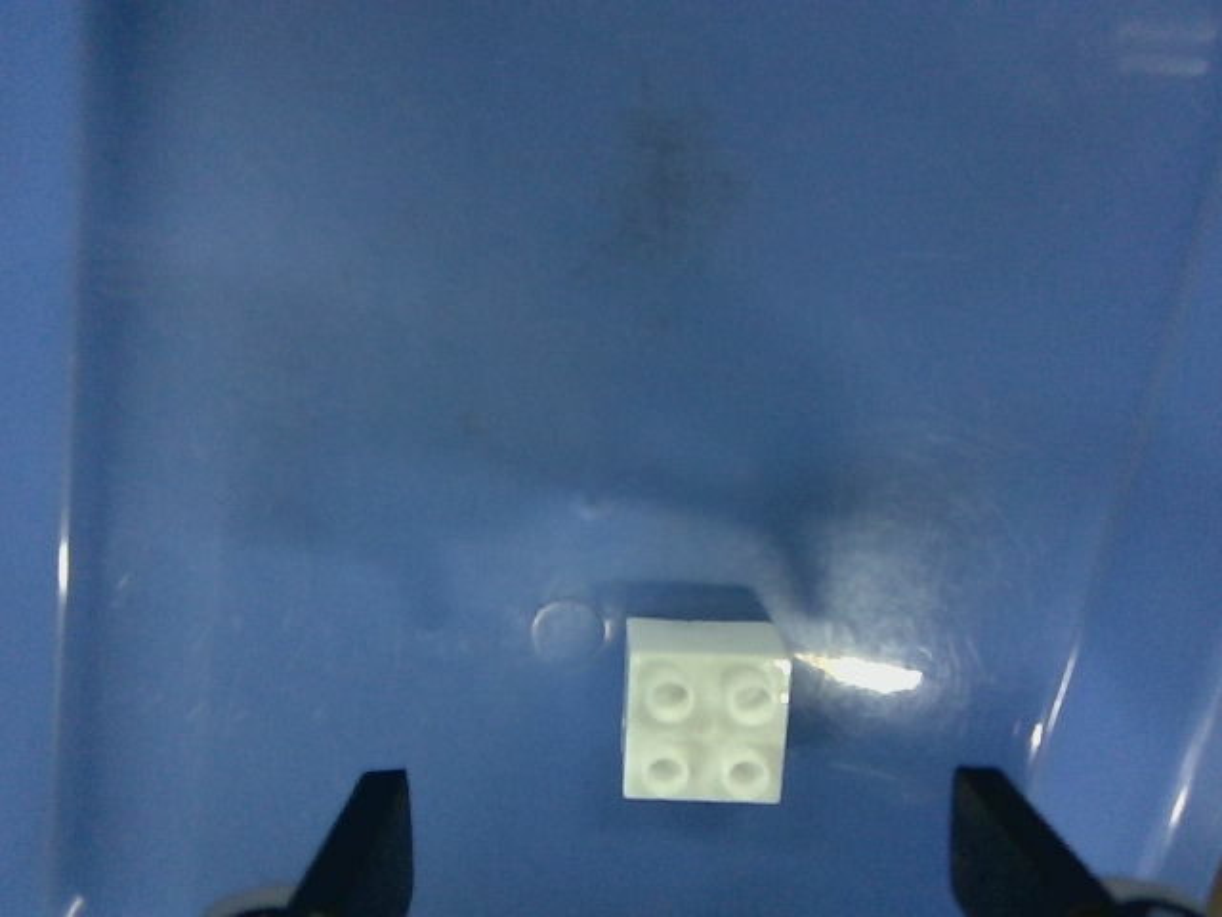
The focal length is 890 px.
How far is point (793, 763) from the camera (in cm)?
19.6
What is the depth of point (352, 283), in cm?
17.5
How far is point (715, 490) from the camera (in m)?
0.18
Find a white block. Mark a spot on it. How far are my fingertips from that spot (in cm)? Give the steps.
Where the fingertips would meet: pixel (684, 779), depth ~ 16.0 cm
White block: pixel (703, 713), depth ~ 17.3 cm
Forward = object depth - fingertip depth = 17.3 - 16.0 = 1.3 cm
Right of the fingertips ~ 0.5 cm
Down from the fingertips ~ -0.8 cm
Distance = sqrt(forward**2 + right**2 + down**2) = sqrt(1.3**2 + 0.5**2 + (-0.8)**2) = 1.6 cm
